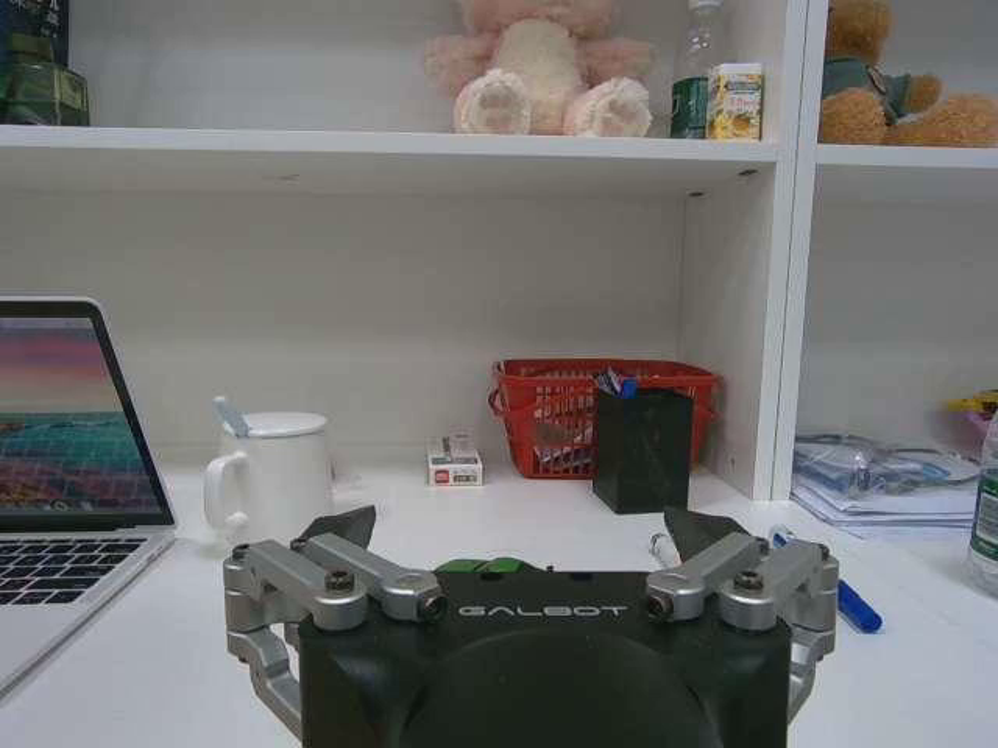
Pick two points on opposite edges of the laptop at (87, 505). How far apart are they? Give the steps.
Actual size ~ 19.9 cm
Edge pixels: (87, 299), (87, 619)
Size in pixels = 619 - 299 = 320 px
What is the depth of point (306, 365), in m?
0.809
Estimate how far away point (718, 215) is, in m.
0.700
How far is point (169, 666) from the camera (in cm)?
33.0
